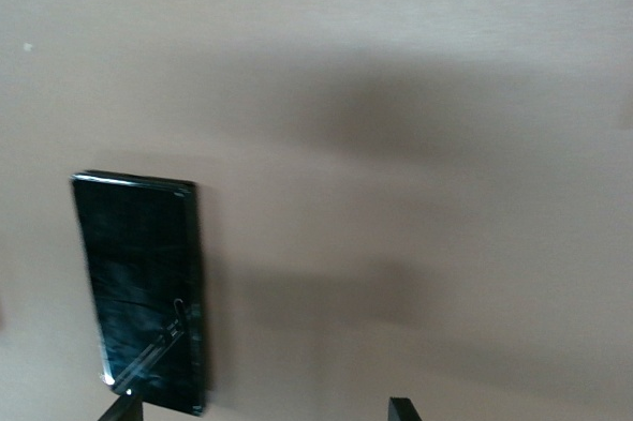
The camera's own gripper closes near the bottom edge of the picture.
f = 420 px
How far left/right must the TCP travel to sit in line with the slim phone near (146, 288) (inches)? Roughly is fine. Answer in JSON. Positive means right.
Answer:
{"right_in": -3}
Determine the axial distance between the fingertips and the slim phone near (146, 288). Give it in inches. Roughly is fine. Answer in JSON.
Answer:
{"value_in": 3}
